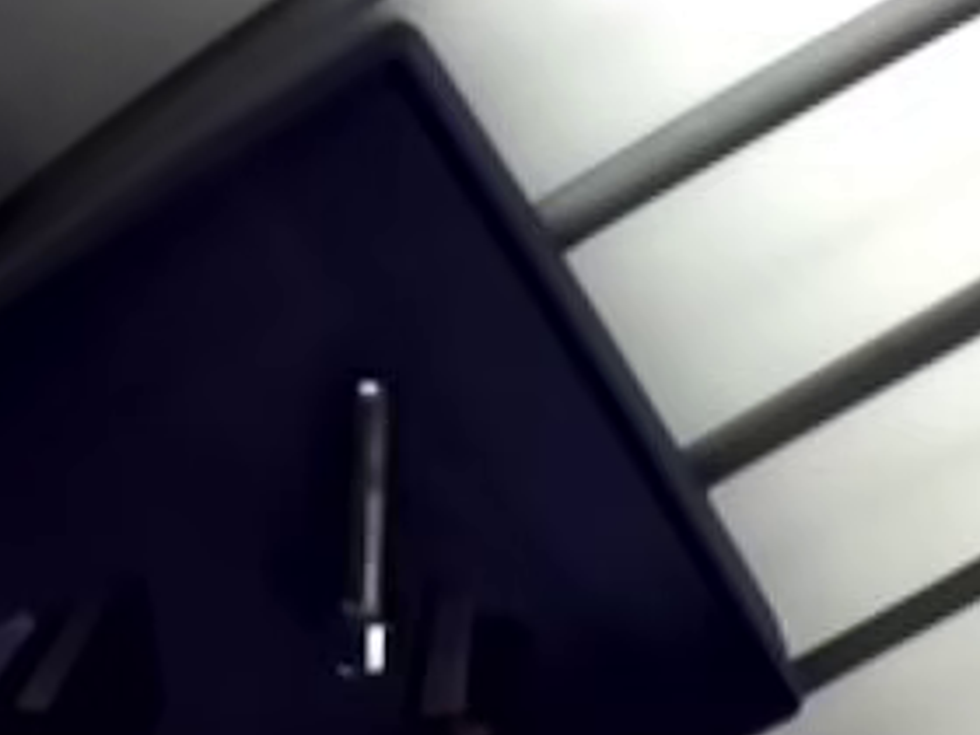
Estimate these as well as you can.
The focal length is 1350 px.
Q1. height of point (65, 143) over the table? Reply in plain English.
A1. It's 0 millimetres up.

